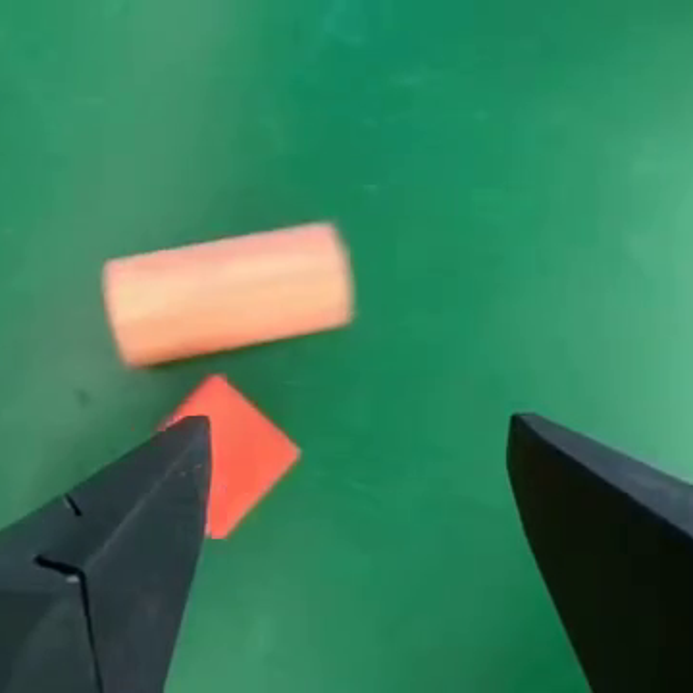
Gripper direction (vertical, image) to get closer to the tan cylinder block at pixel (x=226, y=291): up.
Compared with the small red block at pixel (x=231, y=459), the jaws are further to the right in the image.
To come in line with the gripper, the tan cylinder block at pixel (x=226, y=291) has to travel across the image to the right.
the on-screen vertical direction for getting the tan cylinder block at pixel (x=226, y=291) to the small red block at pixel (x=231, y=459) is down
